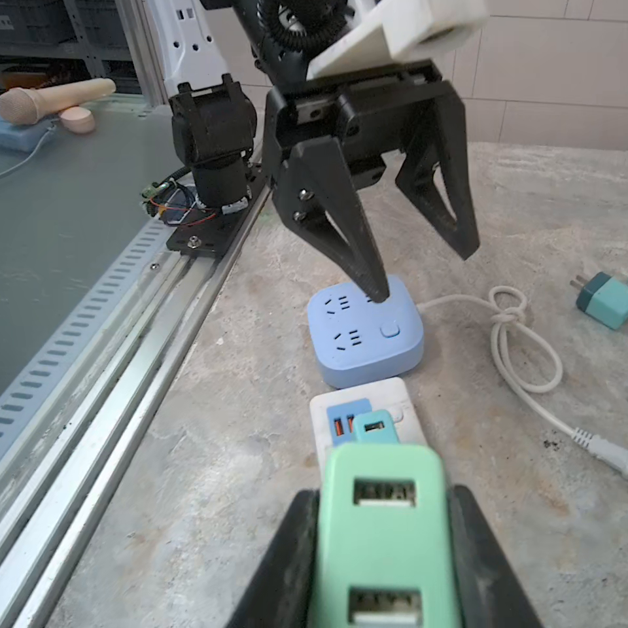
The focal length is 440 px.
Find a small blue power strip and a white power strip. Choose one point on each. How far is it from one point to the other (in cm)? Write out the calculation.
Small blue power strip: at (364, 337), depth ≈ 38.4 cm
White power strip: at (382, 394), depth ≈ 35.3 cm
Difference across the image ≈ 4.0 cm
Depth difference = 38.4 - 35.3 = 3.1 cm
Total distance = √(difference across the image² + depth difference²) = √(4.0² + 3.1²) = 5.1 cm
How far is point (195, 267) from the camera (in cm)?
49.9
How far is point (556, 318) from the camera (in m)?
0.461
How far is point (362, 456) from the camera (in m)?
0.095
